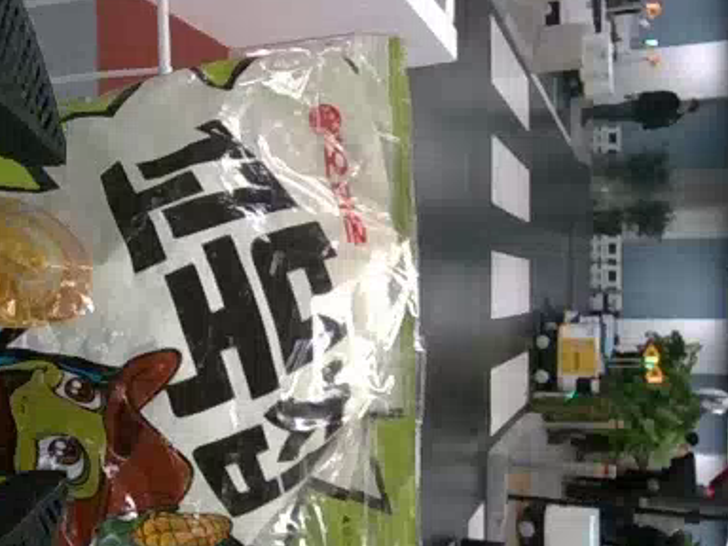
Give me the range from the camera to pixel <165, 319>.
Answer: 0.17 m
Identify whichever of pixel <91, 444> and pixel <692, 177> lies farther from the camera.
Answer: pixel <692, 177>
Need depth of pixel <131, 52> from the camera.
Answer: 1.84 m
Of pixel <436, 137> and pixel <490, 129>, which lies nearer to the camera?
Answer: pixel <436, 137>
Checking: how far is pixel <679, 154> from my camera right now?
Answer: 7.30 m
